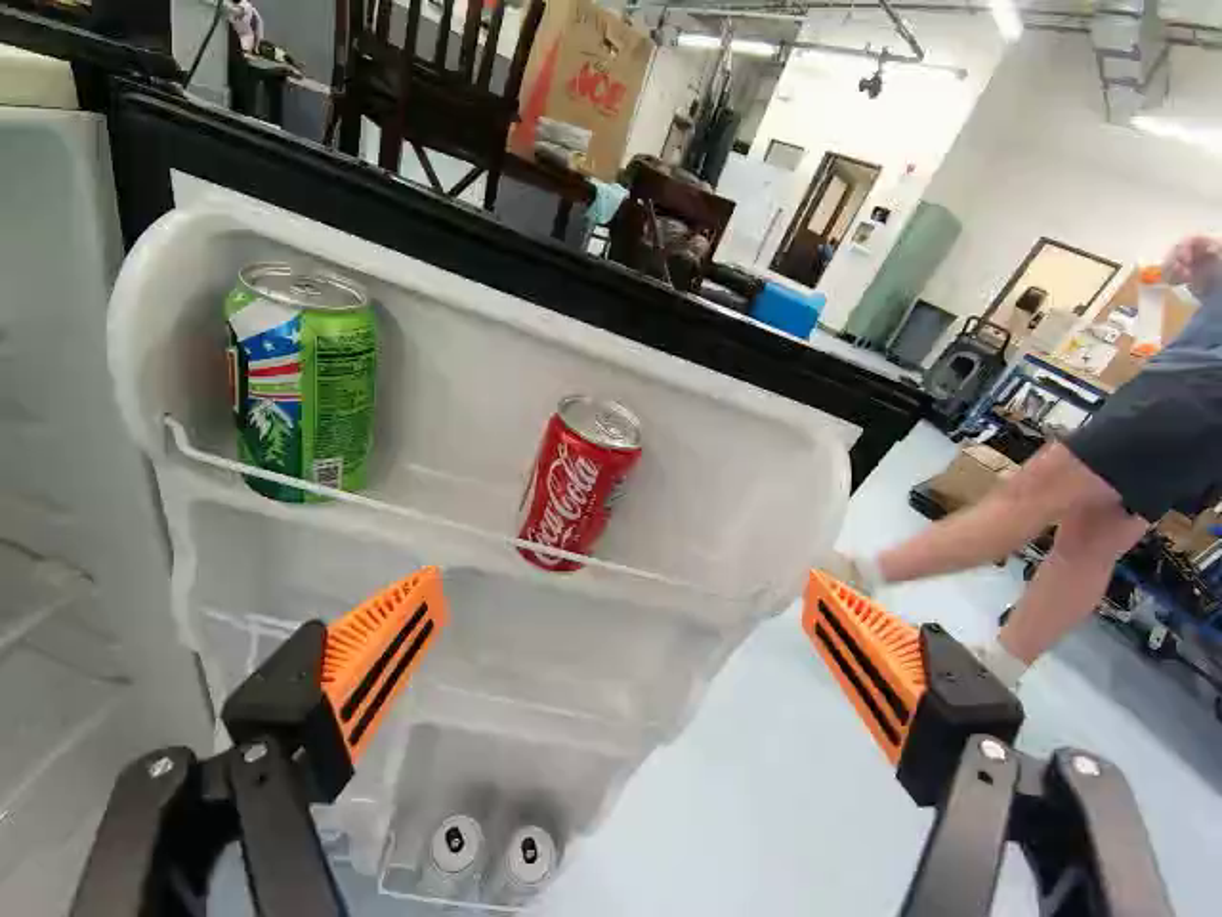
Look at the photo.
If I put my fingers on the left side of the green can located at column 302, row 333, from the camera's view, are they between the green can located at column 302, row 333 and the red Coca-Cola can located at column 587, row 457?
No.

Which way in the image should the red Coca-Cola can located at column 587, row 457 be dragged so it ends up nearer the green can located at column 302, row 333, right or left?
Left.

